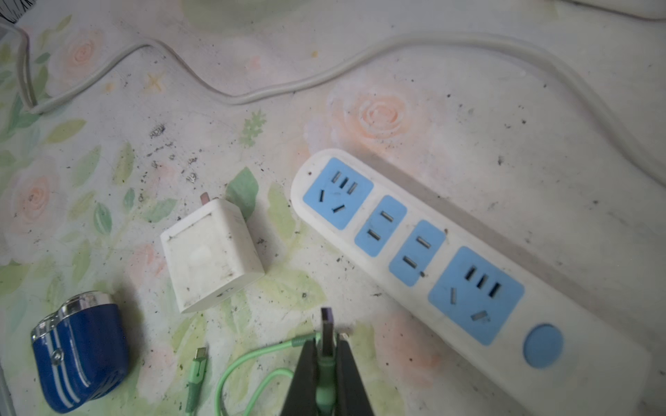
Question: distance from camera to the white charger block at (x=210, y=252)?
Answer: It's 15.6 cm away.

Question: Depth to the electric shaver at (x=80, y=354), please.
Answer: Roughly 16.3 cm.

Question: What's the distance from my viewpoint to the spot at (x=283, y=239)?
Answer: I'd say 18.1 cm.

Question: how far away is the white power strip at (x=450, y=259) from the camera in this shot
Answer: About 12.7 cm from the camera.

Question: Tell me the distance from the viewpoint to the spot at (x=589, y=390).
Answer: I'd say 10.4 cm.

Question: i need the depth for the spot at (x=258, y=167)
Answer: Somewhere near 19.9 cm.

Question: Guess how far the spot at (x=340, y=344) is from the lens.
Answer: About 8.6 cm from the camera.

